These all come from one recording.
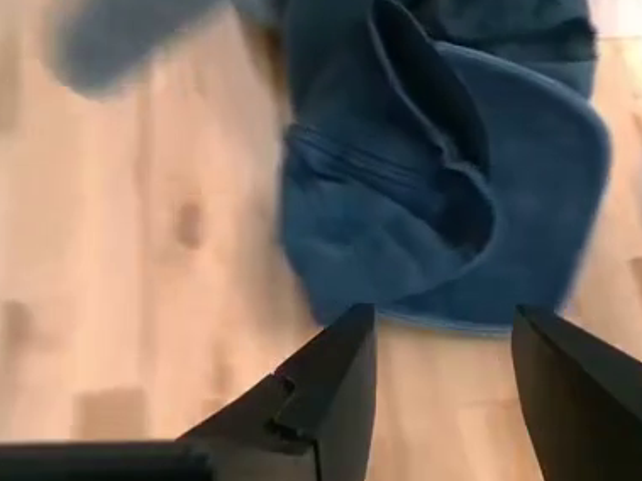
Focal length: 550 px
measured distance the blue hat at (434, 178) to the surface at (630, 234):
14.4 centimeters.
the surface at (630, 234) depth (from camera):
35.4 centimeters.
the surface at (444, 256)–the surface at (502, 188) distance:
6.0 centimeters.
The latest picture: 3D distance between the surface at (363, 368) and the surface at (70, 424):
31.3 centimeters.
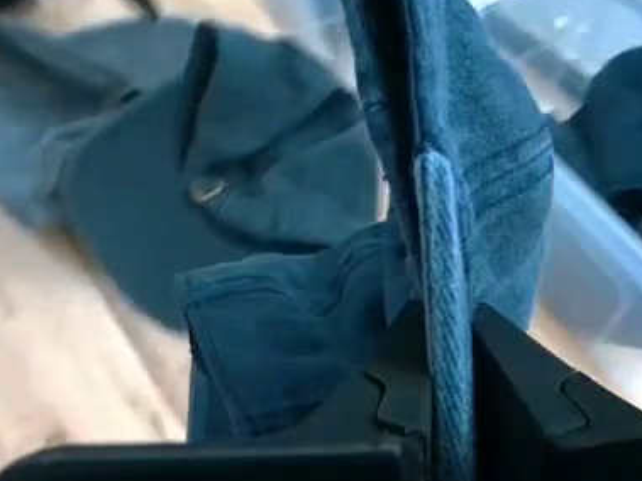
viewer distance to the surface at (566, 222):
29.0 centimeters.
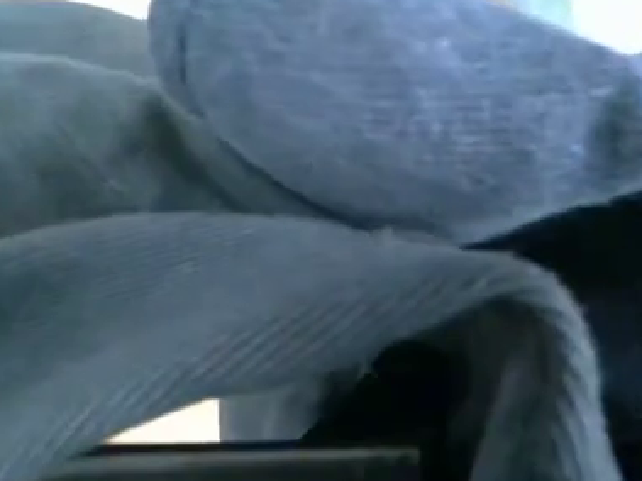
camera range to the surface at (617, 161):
7.5 centimeters.
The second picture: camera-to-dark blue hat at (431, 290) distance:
8.2 centimeters.
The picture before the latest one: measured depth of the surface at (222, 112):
40.4 centimeters.
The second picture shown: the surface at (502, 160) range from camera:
11.6 centimeters.
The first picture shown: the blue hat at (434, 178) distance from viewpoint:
35.9 centimeters.
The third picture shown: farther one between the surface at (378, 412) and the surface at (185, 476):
The surface at (378, 412).
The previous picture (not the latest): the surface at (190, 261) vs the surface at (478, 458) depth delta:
33.1 centimeters.
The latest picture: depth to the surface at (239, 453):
3.6 centimeters.
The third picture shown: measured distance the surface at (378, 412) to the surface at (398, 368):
1.2 centimeters.
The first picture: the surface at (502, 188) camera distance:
34.4 centimeters.
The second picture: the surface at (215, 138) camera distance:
41.6 centimeters.
